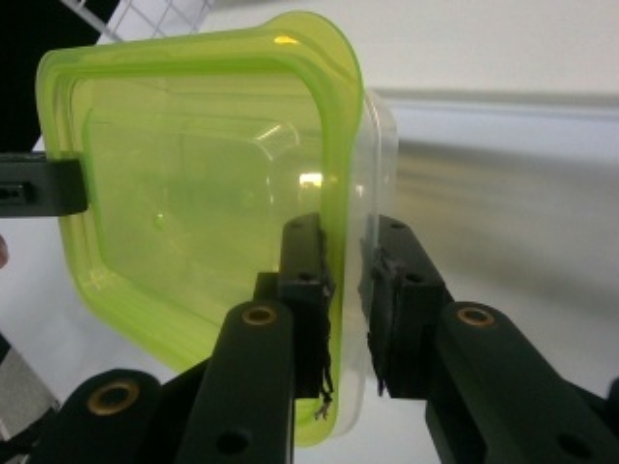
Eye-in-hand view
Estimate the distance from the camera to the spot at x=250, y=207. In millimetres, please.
about 153 mm

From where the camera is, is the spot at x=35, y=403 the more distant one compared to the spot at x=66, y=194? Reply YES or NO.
YES

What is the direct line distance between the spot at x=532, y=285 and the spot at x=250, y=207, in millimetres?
about 115 mm

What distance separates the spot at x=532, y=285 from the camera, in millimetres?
about 168 mm

